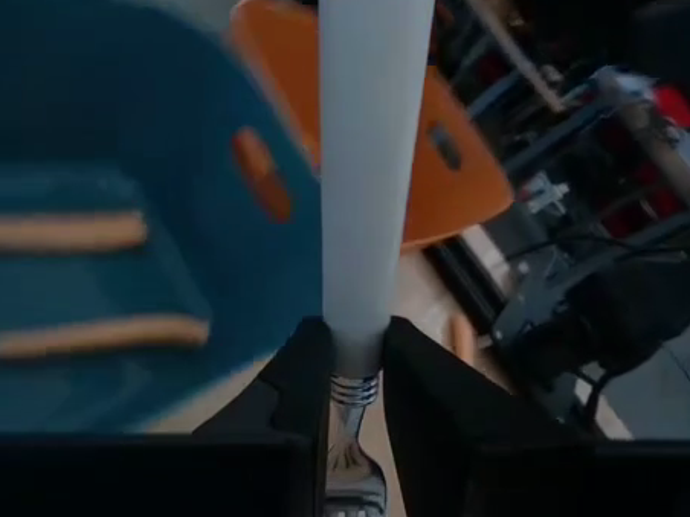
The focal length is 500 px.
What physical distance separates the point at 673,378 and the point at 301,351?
14.904 ft

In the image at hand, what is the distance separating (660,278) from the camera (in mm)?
456

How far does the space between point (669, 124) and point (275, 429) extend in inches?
100.70

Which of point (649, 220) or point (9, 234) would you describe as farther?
point (649, 220)

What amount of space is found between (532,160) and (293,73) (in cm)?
233.7

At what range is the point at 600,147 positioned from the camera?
3.08 m

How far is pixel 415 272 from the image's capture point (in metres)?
0.52

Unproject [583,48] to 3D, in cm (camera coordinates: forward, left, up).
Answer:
(14.9, -7.0, 6.2)

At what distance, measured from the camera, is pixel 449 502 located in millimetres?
66

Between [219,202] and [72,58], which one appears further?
[219,202]

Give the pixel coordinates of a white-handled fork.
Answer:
(364, 162)

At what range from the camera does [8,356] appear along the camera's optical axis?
0.21 m

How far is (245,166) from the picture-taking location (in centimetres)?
28.1

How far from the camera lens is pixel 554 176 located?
2960 mm

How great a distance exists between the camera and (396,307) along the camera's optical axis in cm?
46.5

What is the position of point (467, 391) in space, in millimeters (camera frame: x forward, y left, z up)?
(72, -17, -19)

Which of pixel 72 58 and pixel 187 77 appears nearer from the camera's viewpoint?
pixel 72 58
